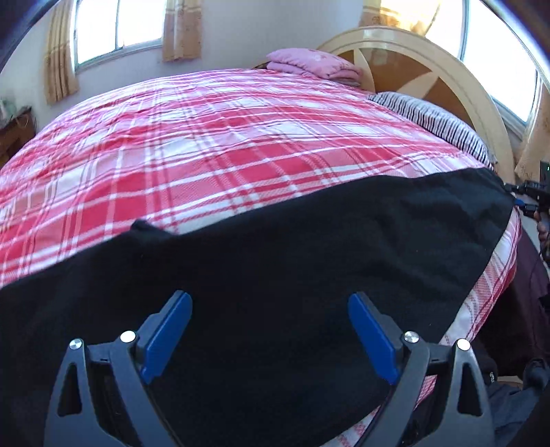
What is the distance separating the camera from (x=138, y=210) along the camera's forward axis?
153mm

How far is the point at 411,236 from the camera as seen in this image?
0.506 feet

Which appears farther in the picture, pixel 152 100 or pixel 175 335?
pixel 152 100

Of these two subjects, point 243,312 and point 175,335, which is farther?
point 243,312

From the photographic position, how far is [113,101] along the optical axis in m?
0.486

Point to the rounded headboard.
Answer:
(413, 58)

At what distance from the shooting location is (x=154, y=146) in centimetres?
23.2

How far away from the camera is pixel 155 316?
0.079m

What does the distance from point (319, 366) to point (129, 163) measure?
270mm

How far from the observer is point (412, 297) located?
0.121 meters

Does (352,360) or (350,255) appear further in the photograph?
(350,255)

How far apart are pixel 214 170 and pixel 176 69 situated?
83.78 inches

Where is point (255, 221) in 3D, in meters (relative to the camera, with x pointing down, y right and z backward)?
(-0.008, -0.008, -0.137)

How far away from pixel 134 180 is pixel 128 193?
22mm

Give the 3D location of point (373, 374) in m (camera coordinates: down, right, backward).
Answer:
(0.079, 0.059, -0.087)

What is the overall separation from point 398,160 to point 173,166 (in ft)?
0.991

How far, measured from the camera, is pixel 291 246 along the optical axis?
5.32 inches

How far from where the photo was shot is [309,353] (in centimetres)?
9.6
